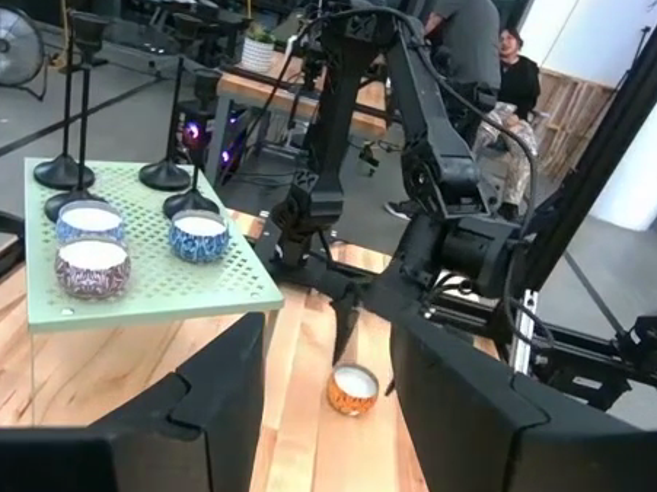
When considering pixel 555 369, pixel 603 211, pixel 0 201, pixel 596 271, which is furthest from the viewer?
pixel 603 211

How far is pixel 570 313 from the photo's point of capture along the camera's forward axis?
2783 mm

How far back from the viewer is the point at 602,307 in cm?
294.6

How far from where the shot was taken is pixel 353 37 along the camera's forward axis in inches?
23.40

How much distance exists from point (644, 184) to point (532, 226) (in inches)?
162.54

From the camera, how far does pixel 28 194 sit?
0.51 metres

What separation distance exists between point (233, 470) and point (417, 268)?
47.6cm

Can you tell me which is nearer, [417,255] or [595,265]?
[417,255]

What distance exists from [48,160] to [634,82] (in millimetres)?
729

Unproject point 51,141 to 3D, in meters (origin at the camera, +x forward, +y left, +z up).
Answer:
(2.818, 1.739, 0.655)

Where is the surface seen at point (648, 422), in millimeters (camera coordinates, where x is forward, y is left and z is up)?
(2169, -1402, -780)

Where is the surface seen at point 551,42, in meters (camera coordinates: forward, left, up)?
(4.428, -1.989, 1.826)

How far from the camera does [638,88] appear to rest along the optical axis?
60.1cm

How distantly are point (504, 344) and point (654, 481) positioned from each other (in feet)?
2.69

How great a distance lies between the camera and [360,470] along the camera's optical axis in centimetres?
53.3

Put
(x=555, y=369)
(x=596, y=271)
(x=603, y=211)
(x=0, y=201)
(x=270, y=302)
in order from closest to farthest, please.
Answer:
(x=270, y=302) < (x=555, y=369) < (x=0, y=201) < (x=596, y=271) < (x=603, y=211)

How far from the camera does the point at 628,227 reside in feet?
14.17

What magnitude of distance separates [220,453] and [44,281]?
1.352 ft

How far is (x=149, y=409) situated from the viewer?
0.06 m

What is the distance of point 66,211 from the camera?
45.0 centimetres

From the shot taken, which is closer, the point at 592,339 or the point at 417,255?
the point at 417,255

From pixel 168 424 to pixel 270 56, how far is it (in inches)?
88.47

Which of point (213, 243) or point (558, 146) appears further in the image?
point (558, 146)
